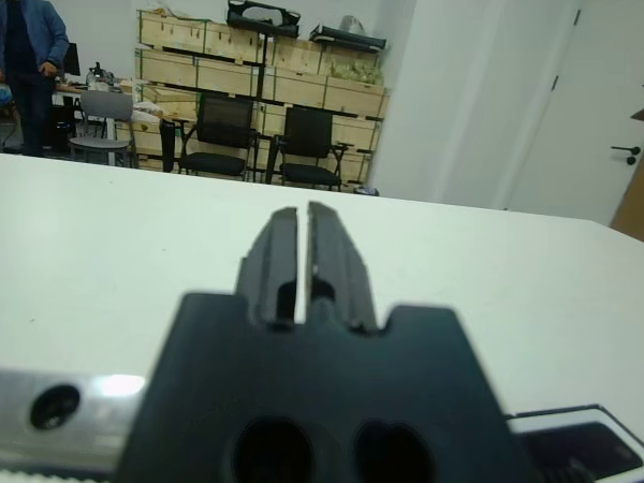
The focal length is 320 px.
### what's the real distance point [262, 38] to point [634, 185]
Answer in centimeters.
Around 252.2 centimeters.

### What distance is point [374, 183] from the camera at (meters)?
Around 2.645 meters.

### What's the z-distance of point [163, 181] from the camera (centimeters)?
Around 55.8 centimeters.

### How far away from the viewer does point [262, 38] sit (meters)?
Around 2.409 meters.

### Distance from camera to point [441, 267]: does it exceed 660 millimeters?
Nope.

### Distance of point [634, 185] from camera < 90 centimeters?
Nope.

